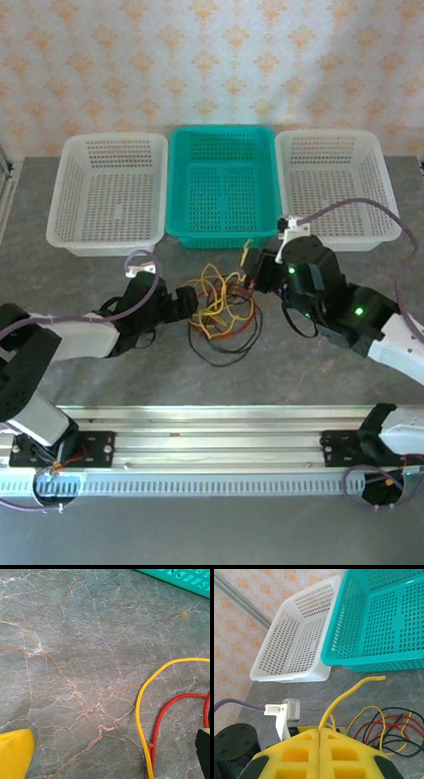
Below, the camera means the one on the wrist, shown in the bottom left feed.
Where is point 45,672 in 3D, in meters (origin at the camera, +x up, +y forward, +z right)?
(0.001, 0.111, -0.038)

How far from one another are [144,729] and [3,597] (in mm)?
133

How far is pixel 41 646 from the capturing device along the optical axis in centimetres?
11.4

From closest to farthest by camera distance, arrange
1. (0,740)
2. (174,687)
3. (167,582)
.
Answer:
(0,740), (174,687), (167,582)

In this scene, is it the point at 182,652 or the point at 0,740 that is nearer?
the point at 0,740

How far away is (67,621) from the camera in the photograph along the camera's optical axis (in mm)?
125

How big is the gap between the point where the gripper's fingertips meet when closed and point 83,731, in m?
0.025

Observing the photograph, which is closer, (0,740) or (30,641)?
(0,740)

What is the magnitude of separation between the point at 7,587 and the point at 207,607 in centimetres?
20.8

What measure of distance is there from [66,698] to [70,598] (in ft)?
0.250

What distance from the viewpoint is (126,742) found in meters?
0.120

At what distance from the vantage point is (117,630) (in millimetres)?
141

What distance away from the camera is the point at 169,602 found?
0.176 meters

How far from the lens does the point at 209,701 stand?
157 millimetres

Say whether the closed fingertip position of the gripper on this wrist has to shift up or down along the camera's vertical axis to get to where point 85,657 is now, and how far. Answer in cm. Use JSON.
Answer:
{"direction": "up", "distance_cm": 4.7}

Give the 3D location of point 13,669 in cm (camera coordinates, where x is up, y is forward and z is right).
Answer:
(0.3, 10.4, -5.5)

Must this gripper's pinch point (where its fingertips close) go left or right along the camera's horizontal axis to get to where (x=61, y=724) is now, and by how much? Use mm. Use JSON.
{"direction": "left", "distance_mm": 30}

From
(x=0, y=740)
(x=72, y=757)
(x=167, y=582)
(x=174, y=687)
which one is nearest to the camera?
(x=0, y=740)

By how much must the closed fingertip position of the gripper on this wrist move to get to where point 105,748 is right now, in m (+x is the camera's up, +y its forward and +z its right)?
(-0.015, 0.020, -0.003)

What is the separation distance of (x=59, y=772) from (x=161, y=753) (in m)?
0.075

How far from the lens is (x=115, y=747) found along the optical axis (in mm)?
116

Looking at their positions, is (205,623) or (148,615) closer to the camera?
(148,615)

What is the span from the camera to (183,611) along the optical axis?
0.594 feet

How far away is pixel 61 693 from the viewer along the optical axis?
11.2 cm

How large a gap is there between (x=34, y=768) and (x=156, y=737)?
85 millimetres

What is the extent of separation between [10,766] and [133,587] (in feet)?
0.539

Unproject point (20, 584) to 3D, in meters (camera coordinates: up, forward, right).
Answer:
(0.061, 0.119, -0.058)
